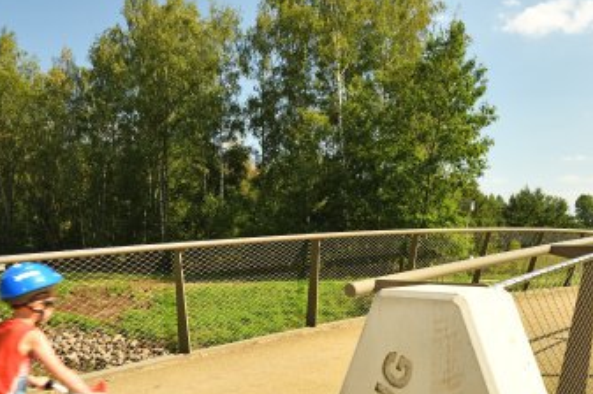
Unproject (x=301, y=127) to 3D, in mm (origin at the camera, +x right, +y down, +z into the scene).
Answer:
(146, -2485, 24599)

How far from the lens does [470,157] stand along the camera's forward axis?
20759 millimetres

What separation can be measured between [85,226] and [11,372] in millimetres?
31728

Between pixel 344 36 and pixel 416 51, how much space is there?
2.76 m

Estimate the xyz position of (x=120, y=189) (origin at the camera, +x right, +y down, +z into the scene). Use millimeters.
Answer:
(-8693, -289, 31103)

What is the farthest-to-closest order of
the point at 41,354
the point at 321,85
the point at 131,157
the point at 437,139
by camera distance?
the point at 131,157 → the point at 321,85 → the point at 437,139 → the point at 41,354

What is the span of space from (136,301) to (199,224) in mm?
18007

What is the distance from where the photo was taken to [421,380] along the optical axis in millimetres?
1923

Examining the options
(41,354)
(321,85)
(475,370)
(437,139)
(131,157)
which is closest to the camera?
(475,370)

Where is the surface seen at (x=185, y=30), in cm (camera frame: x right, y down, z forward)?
(-467, -671, 2754)

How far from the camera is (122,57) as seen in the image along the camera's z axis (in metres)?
28.0

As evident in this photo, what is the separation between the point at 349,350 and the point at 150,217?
24.6m

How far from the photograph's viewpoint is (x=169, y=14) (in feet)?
88.7

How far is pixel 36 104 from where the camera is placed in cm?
3180

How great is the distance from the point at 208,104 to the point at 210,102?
0.11m

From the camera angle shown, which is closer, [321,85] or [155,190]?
[321,85]

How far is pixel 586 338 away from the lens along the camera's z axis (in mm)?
2945

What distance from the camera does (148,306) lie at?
10853 mm

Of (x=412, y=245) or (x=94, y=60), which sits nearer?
(x=412, y=245)

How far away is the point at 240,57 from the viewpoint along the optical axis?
2807 centimetres

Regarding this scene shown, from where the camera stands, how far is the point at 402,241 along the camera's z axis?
12.4 meters

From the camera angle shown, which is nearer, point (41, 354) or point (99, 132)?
point (41, 354)

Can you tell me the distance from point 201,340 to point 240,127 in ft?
67.2
